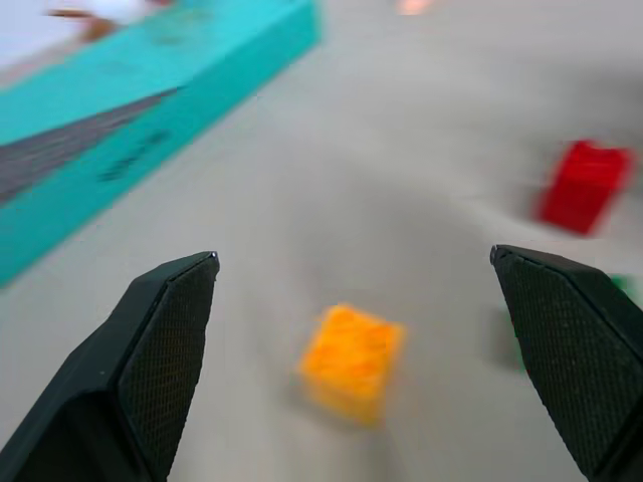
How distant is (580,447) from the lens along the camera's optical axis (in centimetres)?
6.8

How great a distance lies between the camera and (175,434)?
0.072m

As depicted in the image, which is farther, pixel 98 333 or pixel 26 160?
pixel 26 160

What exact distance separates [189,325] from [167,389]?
0.049 feet

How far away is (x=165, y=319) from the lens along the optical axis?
69 mm

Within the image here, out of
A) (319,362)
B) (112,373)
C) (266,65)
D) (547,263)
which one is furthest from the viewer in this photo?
(266,65)

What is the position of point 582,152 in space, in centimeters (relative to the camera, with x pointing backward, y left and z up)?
(-20.4, -13.6, 4.7)

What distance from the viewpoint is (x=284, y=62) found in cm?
38.3

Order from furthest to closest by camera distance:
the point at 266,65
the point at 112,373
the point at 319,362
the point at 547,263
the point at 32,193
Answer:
the point at 266,65 > the point at 32,193 > the point at 319,362 > the point at 547,263 > the point at 112,373

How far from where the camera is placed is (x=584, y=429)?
67 millimetres

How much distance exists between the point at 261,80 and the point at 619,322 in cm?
35.9

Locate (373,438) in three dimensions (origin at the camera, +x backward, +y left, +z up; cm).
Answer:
(-16.5, -2.2, -8.2)

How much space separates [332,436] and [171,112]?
0.257 metres

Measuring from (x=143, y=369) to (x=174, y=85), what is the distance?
11.49 inches

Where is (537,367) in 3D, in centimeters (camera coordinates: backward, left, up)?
(-8.2, -4.5, -2.6)

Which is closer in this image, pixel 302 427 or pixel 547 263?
pixel 547 263

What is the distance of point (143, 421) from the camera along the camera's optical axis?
0.201ft

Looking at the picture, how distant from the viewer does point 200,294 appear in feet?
0.293

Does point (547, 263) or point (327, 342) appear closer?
point (547, 263)

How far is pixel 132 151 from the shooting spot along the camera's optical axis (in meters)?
0.290

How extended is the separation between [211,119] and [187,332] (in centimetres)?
29.0

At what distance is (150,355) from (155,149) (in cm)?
27.4

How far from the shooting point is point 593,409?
0.065 m
